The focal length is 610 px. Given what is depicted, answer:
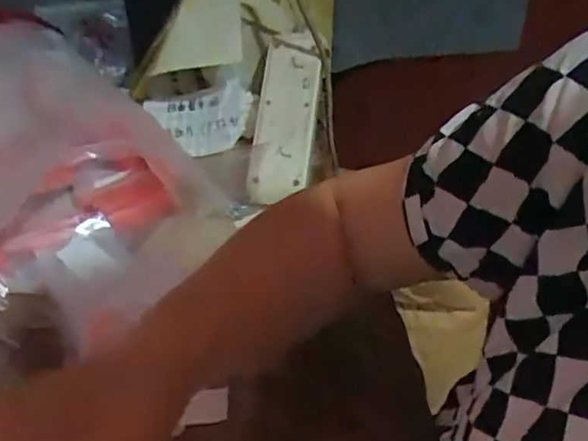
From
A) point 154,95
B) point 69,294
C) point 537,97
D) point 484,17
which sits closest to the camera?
point 537,97

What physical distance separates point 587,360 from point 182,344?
0.230 m

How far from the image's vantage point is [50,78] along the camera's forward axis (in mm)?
577

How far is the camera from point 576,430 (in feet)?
0.879

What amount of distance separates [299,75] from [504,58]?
431mm

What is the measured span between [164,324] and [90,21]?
45.3 centimetres

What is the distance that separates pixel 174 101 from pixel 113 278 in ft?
0.770

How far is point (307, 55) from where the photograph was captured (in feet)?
2.134

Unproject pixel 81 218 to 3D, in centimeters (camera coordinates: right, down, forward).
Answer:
(-20.1, -0.2, 58.5)

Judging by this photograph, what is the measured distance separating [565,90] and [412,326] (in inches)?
20.61

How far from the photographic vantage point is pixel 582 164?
10.56 inches

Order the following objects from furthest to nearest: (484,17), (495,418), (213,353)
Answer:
(484,17), (213,353), (495,418)

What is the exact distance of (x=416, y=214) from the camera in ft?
1.130

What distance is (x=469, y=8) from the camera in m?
0.830

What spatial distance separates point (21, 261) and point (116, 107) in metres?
0.167

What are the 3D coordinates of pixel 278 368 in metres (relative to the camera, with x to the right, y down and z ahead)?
(-0.010, 0.099, 0.414)

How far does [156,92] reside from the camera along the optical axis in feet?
2.249

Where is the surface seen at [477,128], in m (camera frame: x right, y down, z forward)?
(0.097, -0.048, 0.322)

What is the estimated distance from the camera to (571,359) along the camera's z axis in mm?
283

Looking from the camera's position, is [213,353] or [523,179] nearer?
[523,179]

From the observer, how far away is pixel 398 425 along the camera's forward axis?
17.41 inches

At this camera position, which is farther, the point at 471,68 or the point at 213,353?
the point at 471,68
